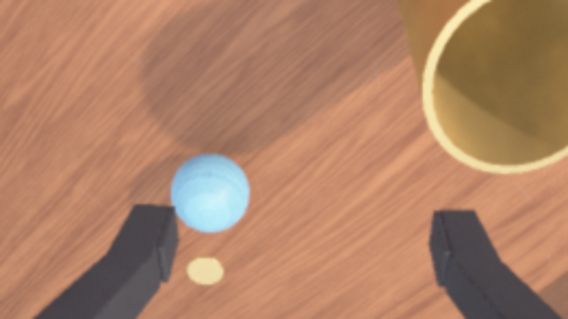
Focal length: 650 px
How far is the cup at (504, 53) from the coin at (204, 270)? Report lengths in centimetres. -> 21.5 centimeters
At what distance from the camera does the coin at (204, 270) appear? Report lengths in centimetres. -> 38.0 centimeters
Find the distance between the cup at (504, 53) and the camera. Report lengths in centimetres. -> 26.3 centimeters
Can you tell if the point at (252, 72) is closer to the camera than the point at (222, 233)? -> Yes
